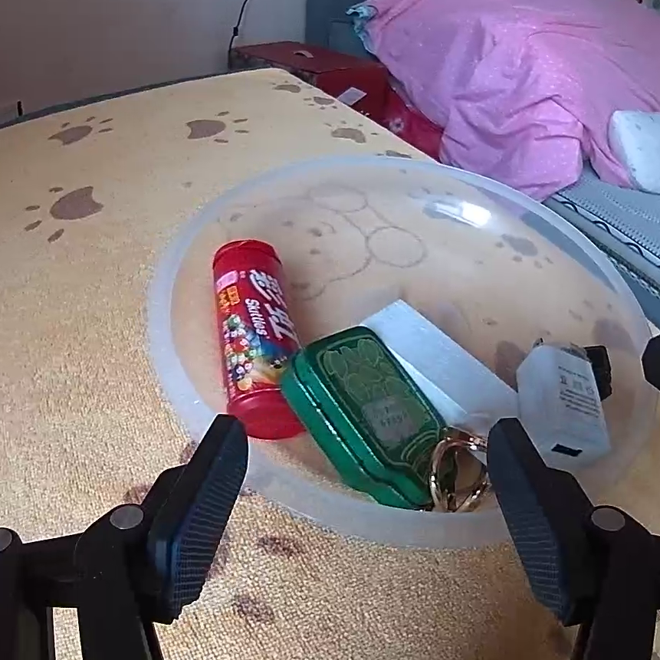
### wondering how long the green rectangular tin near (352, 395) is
0.063m

